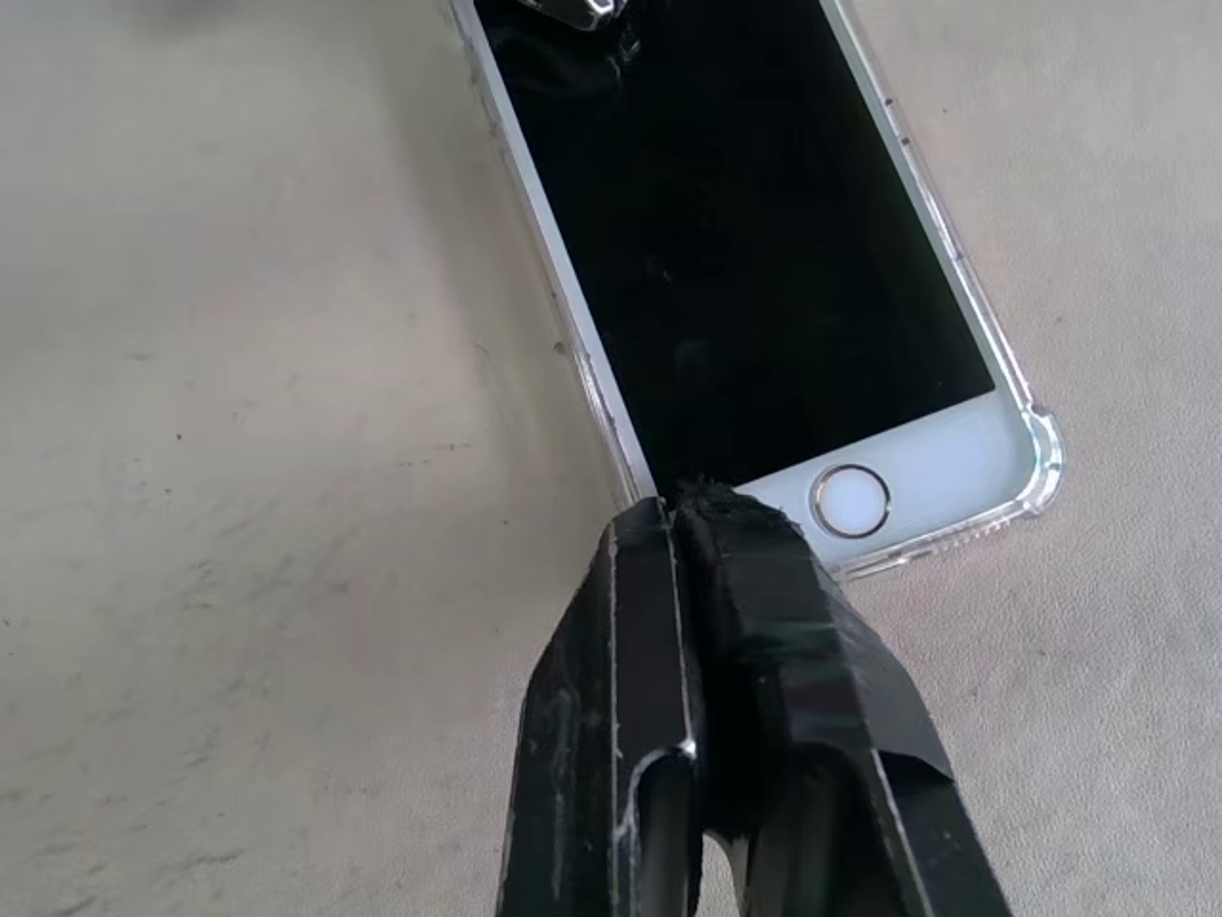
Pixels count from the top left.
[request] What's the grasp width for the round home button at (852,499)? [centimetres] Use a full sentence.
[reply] The breadth of the round home button at (852,499) is about 1.0 centimetres.
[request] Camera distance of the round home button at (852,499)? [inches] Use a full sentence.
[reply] The z-distance from the camera to the round home button at (852,499) is 4.1 inches.
